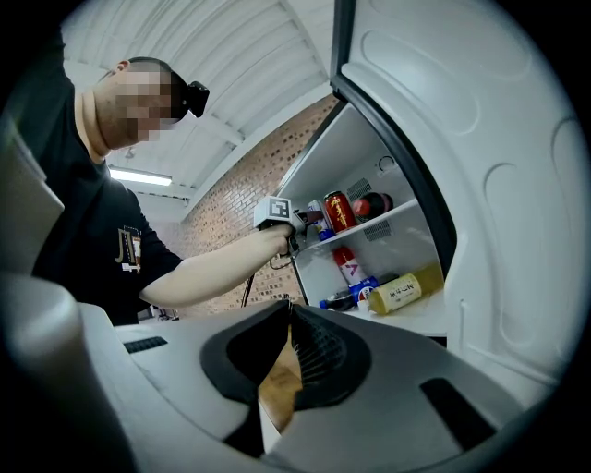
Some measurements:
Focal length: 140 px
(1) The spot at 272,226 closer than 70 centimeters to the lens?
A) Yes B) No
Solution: A
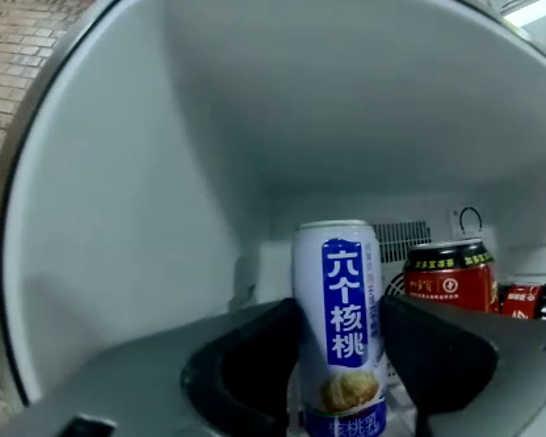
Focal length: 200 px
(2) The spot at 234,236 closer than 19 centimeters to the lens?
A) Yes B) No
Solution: A
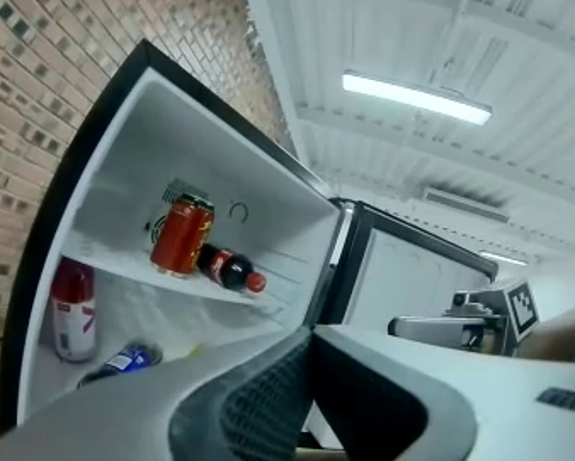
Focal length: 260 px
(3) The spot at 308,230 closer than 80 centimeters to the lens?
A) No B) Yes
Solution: B
